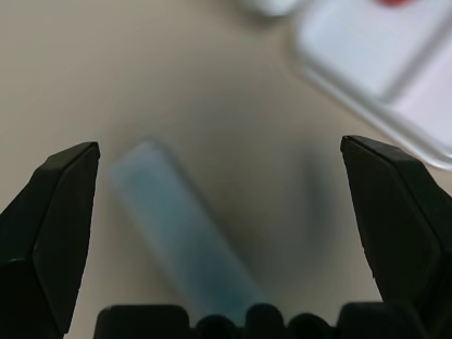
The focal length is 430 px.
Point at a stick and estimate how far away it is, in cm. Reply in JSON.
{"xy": [180, 231], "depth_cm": 17.1}
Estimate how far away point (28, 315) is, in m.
0.08
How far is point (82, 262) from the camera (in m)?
0.11
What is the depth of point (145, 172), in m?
0.18
